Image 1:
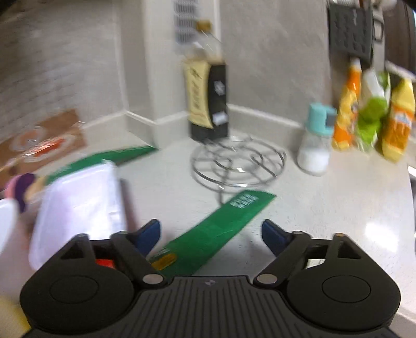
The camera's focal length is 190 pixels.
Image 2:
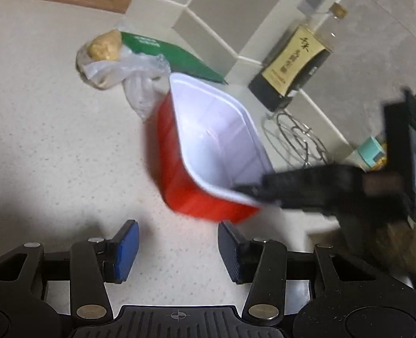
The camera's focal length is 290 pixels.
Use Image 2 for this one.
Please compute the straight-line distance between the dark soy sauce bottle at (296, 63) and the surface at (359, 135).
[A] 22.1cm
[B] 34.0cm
A
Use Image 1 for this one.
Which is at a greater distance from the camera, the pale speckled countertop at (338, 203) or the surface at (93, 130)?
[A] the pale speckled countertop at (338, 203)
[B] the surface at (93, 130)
B
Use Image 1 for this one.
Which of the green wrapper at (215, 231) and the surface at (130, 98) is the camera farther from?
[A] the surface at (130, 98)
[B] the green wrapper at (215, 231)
A
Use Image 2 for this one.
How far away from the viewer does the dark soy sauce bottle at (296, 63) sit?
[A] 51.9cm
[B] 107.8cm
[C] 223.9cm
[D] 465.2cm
A
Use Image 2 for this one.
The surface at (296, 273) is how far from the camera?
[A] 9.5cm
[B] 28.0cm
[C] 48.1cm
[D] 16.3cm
A
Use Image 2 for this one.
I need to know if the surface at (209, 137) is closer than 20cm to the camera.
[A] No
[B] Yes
A
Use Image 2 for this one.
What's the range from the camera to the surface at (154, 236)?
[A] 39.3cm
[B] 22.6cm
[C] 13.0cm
B
